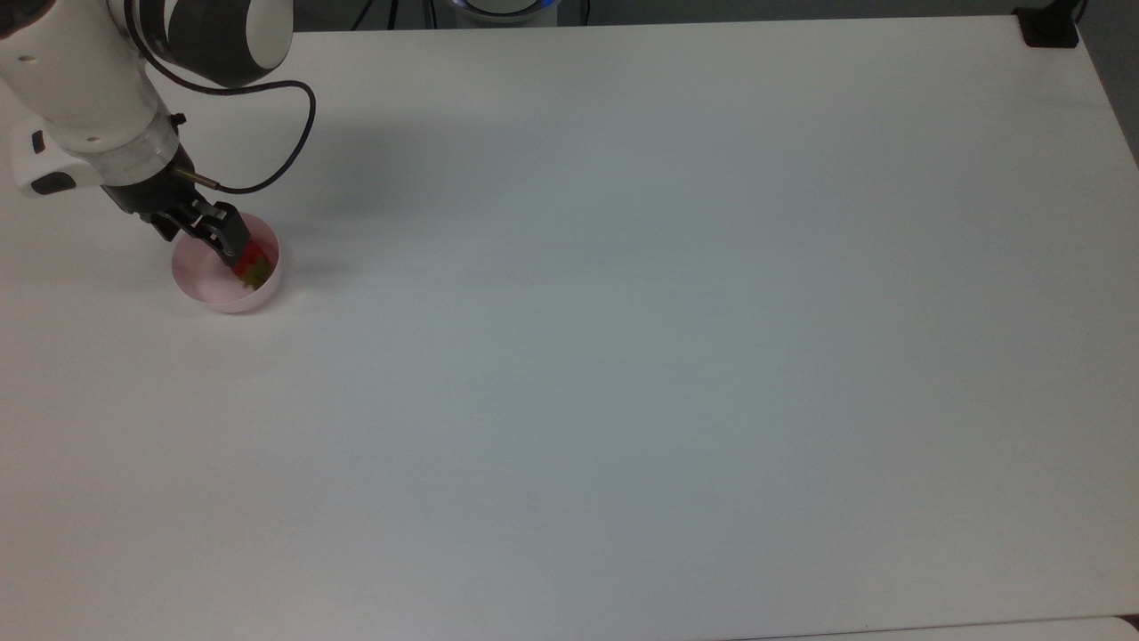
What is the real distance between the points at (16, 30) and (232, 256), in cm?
32.4
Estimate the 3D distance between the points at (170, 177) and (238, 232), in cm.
9.2
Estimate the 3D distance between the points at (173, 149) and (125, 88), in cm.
8.3
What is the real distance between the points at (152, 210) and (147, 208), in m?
0.005
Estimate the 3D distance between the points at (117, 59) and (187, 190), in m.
0.159
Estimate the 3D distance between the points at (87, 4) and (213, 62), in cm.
8.4
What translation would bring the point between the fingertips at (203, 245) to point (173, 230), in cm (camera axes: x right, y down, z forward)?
-3.1, -1.6, -0.1
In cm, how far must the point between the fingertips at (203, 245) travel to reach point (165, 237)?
3.8
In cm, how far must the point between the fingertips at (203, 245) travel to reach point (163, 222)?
4.4
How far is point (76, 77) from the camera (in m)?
0.554
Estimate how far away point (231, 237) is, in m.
0.761
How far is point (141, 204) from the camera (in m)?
0.697
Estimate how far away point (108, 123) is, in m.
0.601
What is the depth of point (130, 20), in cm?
58.5
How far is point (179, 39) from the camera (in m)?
0.581
